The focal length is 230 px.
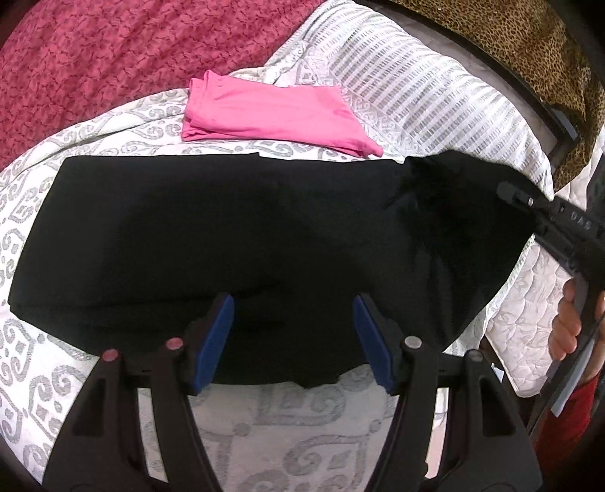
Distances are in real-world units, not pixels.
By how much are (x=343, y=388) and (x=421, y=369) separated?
0.100m

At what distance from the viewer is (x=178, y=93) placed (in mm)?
281

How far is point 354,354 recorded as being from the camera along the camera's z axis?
14.6 centimetres

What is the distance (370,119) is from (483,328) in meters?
0.386

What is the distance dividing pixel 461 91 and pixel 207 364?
48.8 cm

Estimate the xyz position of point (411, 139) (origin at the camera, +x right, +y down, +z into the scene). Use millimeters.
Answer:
(206, -188, 354)

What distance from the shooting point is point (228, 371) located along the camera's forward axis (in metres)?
0.125

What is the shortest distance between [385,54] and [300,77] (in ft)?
0.578

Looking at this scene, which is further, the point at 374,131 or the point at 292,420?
the point at 374,131

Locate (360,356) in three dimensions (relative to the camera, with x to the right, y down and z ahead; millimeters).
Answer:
(45, 79, 146)

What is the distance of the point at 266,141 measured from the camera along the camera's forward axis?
29.2 cm

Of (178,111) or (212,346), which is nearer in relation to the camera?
(212,346)

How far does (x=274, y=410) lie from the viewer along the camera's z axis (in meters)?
0.120

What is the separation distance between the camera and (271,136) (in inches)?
11.61

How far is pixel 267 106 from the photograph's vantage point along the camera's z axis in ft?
1.013

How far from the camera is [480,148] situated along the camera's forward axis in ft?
0.933

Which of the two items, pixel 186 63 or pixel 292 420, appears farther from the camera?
pixel 186 63

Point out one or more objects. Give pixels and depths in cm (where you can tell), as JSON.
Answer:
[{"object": "folded pink cloth", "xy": [276, 114], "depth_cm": 30.7}, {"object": "black soft pants", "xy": [235, 242]}, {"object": "white quilted mattress", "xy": [529, 322]}, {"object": "leopard-spotted brown blanket", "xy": [511, 42]}, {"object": "dark red bumpy blanket", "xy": [114, 57]}]
